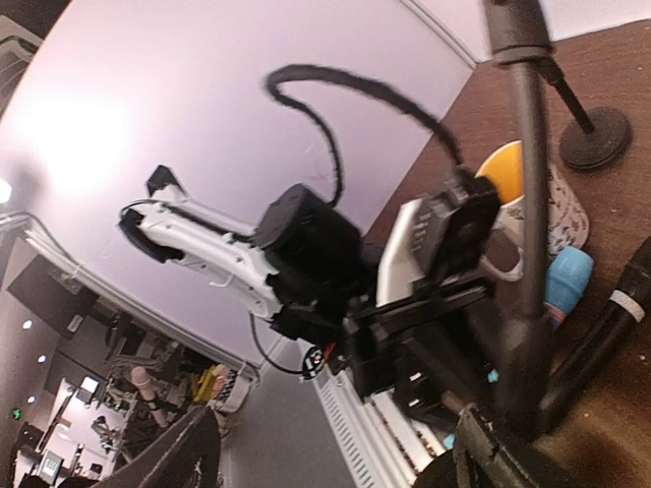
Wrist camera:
> How far apart sideways are the gripper tips and the cream mug at pixel (x=502, y=167), and in what direction (mm)?
182 to the right
> whats the distance to the black microphone at pixel (x=625, y=310) from the gripper fingers
Report lengths in mm. Digits only.
263
> How far to go forward till I'm level with the cream mug at pixel (x=502, y=167) (mm)? Digits only.
276
